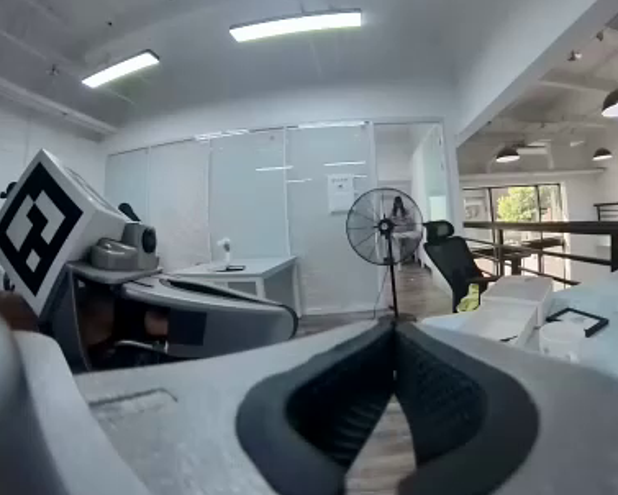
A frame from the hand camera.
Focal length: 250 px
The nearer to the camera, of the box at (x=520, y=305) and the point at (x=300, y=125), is the box at (x=520, y=305).
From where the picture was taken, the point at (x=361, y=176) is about 2.9 meters away.
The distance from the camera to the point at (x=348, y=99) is 2.8 meters.
